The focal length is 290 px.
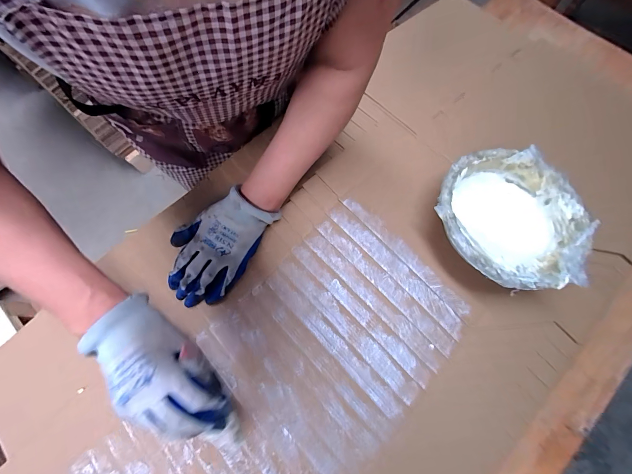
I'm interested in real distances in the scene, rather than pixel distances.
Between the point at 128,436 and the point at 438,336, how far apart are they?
1.391ft

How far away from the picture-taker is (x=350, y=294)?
413 mm

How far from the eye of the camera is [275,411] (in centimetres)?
37.3

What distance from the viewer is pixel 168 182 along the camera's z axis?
141.8cm

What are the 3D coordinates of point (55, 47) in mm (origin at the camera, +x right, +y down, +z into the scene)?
(-172, -125, 195)

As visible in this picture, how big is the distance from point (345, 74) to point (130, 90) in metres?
0.212

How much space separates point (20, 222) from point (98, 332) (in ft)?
0.410

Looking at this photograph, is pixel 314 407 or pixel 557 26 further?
pixel 557 26

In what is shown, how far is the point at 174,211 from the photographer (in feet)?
1.612

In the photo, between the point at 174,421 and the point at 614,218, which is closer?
the point at 174,421

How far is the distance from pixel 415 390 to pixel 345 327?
11.6cm

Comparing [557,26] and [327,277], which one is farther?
[557,26]

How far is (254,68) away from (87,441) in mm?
577

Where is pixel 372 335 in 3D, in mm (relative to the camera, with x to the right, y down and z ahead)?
(76, 132, 397)

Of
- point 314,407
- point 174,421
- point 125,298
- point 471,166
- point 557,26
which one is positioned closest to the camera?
point 174,421

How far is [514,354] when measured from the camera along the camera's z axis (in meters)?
0.391

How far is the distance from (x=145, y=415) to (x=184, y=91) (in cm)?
28.5

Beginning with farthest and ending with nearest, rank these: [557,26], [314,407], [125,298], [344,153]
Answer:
[557,26], [344,153], [314,407], [125,298]

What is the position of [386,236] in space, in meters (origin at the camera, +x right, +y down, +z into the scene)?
(0.104, -0.001, 0.434)

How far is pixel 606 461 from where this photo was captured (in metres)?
1.112

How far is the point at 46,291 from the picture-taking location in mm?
271

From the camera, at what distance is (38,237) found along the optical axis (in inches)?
10.92

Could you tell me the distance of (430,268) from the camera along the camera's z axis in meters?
0.421
